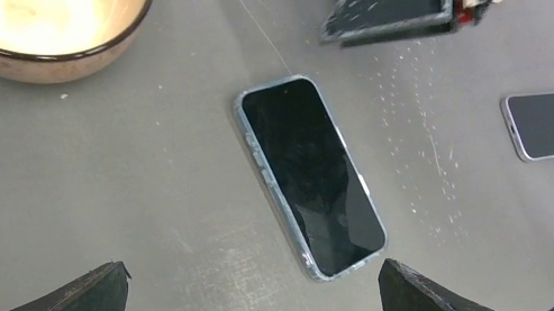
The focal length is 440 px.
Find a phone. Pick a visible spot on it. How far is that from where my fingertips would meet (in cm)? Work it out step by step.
Where the fingertips would meet: at (251, 273), depth ≈ 14.9 cm
Phone: at (314, 181), depth ≈ 32.2 cm
Ahead = object depth - fingertip depth = 32.2 - 14.9 = 17.3 cm
Right of the fingertips ≈ 4.7 cm
Down from the fingertips ≈ -4.5 cm
Straight-line distance = sqrt(ahead^2 + right^2 + down^2) = sqrt(17.3^2 + 4.7^2 + (-4.5)^2) = 18.5 cm
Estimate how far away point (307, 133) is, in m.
0.33
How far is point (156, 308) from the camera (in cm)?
26.7
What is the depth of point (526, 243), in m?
0.41
